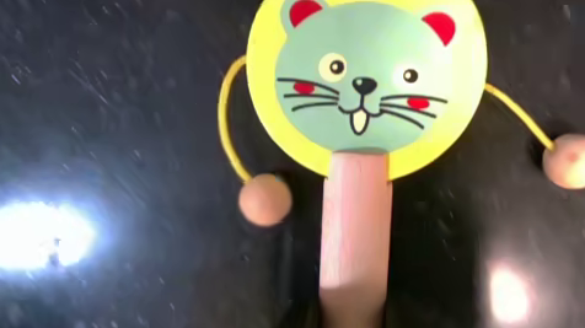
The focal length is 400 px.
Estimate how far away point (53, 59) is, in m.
0.097
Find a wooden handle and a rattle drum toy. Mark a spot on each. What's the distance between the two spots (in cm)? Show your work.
Wooden handle: pixel (354, 252), depth ≈ 7.6 cm
Rattle drum toy: pixel (364, 63), depth ≈ 7.3 cm
Offset across the image ≈ 3.5 cm
Depth offset = 7.6 - 7.3 = 0.3 cm
Distance = √(offset across the image² + depth offset²) = √(3.5² + 0.3²) = 3.5 cm
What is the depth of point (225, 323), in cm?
10.1
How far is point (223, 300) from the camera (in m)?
0.100
